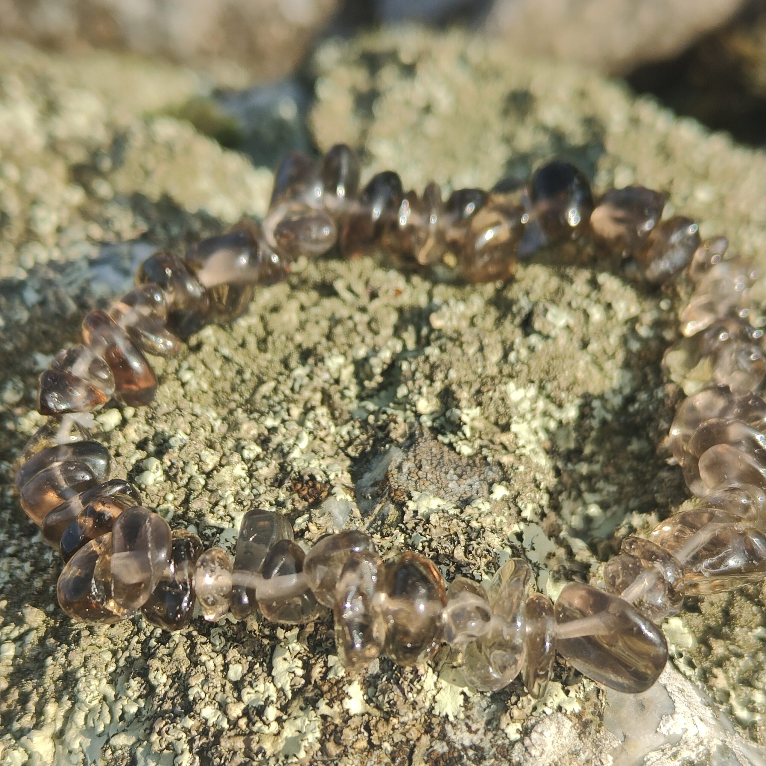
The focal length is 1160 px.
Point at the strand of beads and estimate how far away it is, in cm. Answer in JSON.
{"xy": [353, 563], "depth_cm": 9.9}
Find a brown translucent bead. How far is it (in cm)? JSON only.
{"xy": [359, 610], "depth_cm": 9.8}
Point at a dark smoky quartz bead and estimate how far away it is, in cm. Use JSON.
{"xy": [175, 584], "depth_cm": 10.1}
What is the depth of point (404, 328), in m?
0.123
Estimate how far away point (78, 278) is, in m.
0.128
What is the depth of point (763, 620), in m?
0.104
